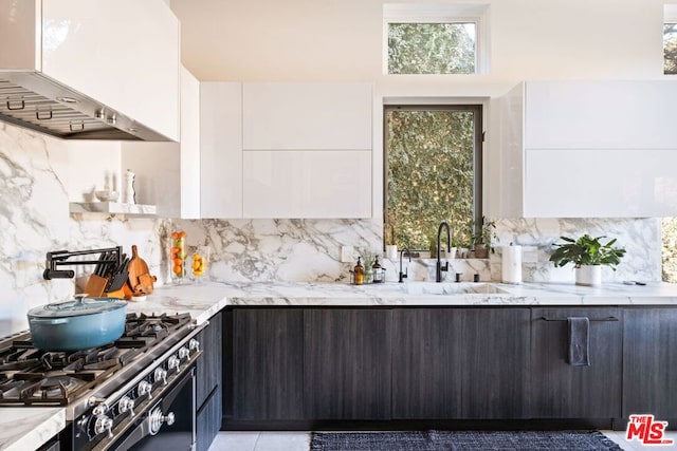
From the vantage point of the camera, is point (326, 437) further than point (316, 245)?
No

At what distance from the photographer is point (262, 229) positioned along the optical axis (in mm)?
3287

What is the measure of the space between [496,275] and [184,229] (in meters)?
2.32

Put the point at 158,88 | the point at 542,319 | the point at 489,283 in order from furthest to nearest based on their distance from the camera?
the point at 489,283, the point at 542,319, the point at 158,88

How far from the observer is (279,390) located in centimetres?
264

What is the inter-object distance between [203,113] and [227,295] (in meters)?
1.20

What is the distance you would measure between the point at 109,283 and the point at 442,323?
71.8 inches

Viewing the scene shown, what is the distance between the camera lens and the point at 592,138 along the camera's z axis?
9.39ft

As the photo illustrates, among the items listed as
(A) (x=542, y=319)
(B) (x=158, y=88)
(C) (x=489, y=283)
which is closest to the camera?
(B) (x=158, y=88)

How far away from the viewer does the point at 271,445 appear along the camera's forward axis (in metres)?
2.57

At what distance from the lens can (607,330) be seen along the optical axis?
2.61 metres

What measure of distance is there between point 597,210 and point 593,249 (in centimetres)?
27

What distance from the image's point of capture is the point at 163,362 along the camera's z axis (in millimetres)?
1648

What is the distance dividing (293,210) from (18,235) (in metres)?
1.50

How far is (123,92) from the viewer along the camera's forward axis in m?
1.65

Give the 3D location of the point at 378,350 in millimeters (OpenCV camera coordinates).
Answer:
(234, 737, 2629)

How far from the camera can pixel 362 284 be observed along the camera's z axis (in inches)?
121

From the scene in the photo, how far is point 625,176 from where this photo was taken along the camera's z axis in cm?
287

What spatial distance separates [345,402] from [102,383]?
5.49 feet

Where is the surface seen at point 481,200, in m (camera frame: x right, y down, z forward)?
(1.09, -0.19, 3.38)

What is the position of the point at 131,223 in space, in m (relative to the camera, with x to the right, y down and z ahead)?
(-1.26, -0.01, 2.71)

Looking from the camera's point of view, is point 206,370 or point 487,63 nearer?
point 206,370

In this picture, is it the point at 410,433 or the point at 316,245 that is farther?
the point at 316,245
